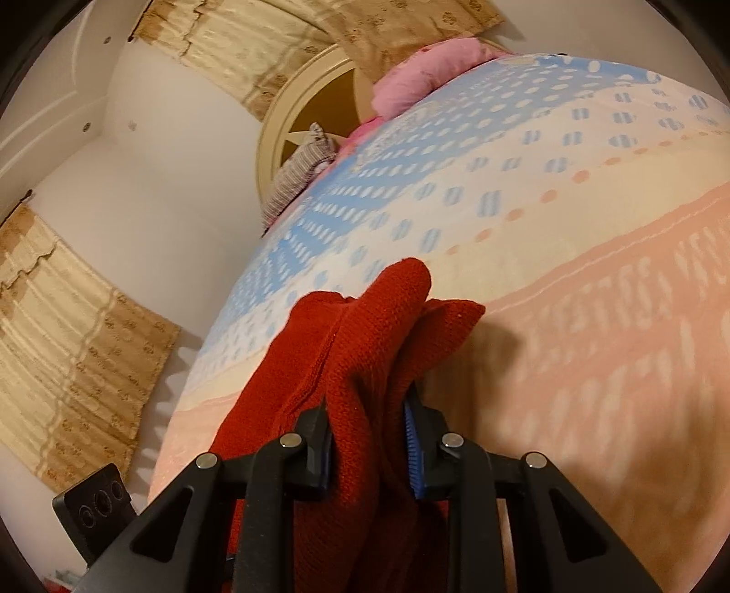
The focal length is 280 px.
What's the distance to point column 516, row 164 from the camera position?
Close to 206 mm.
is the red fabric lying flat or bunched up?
It's bunched up between the gripper's fingers.
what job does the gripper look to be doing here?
handling a red cloth item
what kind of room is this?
It looks like a bedroom, with a bed and patterned curtains.
